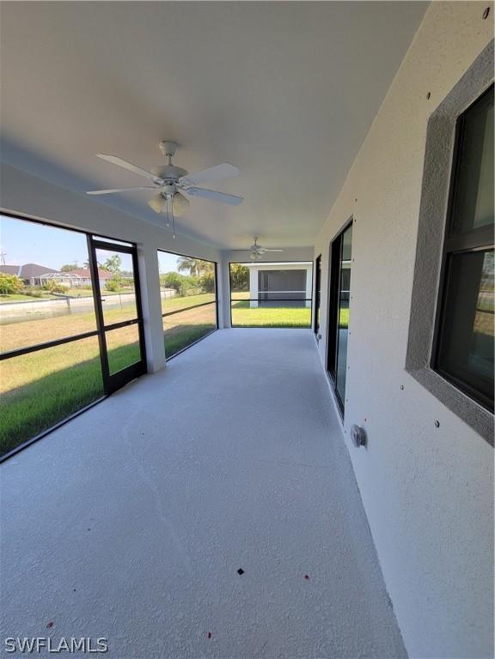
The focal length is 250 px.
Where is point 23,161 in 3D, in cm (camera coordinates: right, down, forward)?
(-183, -138, 204)

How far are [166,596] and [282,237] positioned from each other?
594cm

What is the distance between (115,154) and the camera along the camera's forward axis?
195cm

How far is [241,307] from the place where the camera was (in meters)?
10.0

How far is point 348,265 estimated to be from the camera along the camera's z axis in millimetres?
2684

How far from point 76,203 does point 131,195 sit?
60 cm

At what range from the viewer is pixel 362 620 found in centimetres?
114

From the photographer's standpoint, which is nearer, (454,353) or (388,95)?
(454,353)

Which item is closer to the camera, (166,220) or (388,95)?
(388,95)

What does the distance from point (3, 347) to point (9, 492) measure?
137cm

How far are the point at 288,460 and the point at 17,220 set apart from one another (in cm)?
340

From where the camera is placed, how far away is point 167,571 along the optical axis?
4.43ft

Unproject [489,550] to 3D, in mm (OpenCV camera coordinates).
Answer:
(596, 545, 615)

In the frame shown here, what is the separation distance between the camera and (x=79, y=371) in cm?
363

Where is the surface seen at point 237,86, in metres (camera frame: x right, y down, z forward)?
(-0.05, -1.26, 1.29)

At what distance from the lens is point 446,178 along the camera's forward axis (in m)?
0.97

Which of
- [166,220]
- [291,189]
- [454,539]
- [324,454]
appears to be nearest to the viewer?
[454,539]

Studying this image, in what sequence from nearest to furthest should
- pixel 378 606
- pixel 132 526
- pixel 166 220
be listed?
1. pixel 378 606
2. pixel 132 526
3. pixel 166 220

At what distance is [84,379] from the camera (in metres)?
3.59

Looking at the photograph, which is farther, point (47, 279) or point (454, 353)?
point (47, 279)

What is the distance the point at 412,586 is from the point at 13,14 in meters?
2.71

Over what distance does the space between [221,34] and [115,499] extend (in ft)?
8.84

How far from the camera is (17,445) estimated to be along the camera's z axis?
7.93ft
